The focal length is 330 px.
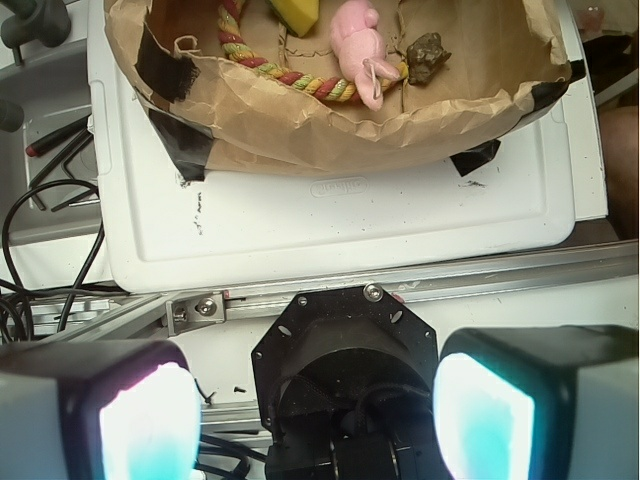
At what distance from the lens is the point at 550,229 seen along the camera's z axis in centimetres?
27.6

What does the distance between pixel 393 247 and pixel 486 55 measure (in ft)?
0.610

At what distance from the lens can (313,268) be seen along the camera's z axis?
27.6cm

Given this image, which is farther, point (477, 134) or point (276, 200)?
point (276, 200)

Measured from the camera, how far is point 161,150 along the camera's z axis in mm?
284

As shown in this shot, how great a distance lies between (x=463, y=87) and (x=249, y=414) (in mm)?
339

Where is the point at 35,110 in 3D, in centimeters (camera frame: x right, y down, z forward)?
(-25.6, -12.8, 29.0)

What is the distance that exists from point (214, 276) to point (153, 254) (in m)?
0.057

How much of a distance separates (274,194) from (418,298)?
150mm

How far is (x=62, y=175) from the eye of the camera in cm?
29.1

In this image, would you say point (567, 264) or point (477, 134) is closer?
point (477, 134)

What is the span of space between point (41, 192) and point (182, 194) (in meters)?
0.142

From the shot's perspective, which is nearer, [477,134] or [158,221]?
[477,134]

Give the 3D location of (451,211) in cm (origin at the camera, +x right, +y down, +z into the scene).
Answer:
(12.6, -2.8, 27.8)

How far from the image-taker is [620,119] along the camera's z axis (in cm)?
34.7

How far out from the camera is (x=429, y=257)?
27.6 cm

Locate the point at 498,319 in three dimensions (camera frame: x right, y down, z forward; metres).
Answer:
(0.166, 0.064, 0.274)

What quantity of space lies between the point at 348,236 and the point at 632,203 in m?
0.388

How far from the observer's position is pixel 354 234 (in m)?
0.278

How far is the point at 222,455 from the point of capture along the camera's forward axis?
27.3 centimetres

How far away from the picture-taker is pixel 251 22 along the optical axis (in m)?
0.288
